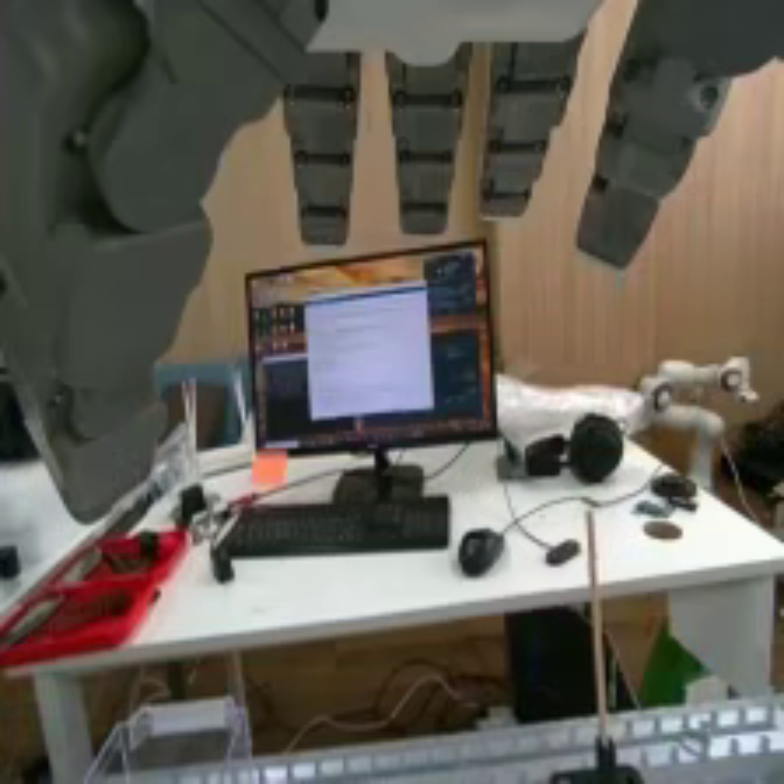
The physical length of the rectangular monitor at pixel (393, 348) comes to roughly 53.4 cm.
